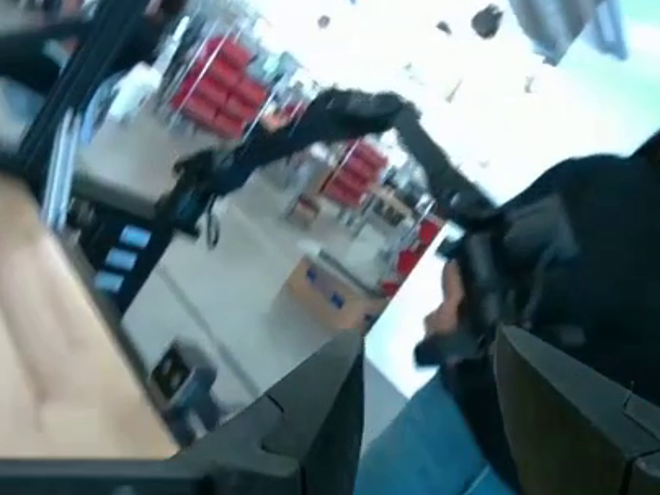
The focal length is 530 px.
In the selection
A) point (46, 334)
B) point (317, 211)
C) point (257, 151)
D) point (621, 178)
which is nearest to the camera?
point (46, 334)

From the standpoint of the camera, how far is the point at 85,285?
59.7 cm

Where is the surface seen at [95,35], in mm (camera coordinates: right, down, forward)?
(-287, -262, 693)

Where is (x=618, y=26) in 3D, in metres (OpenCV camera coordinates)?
(1.687, -1.296, 2.943)

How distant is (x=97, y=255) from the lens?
0.85 m

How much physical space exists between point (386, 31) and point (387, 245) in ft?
5.34

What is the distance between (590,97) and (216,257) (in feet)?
8.79

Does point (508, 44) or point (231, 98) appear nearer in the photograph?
point (508, 44)

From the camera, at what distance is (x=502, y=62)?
339.5cm

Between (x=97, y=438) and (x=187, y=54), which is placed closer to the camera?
(x=97, y=438)

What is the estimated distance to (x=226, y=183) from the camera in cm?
92.2

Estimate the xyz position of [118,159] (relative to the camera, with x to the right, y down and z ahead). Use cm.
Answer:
(-145.2, -61.1, 386.4)

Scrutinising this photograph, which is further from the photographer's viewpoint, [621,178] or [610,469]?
[621,178]

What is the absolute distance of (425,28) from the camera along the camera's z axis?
12.228 feet

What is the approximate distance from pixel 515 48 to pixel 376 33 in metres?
1.05

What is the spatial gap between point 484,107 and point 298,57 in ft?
5.31

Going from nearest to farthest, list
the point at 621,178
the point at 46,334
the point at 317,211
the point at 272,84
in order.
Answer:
the point at 46,334 → the point at 621,178 → the point at 272,84 → the point at 317,211

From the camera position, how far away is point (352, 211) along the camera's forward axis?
488.0 cm

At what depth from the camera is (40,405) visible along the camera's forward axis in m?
0.40

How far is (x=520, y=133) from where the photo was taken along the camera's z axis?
323.0cm

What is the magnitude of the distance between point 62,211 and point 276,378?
2114mm

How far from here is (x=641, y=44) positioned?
295.1 cm

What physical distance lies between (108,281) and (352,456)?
0.87 metres
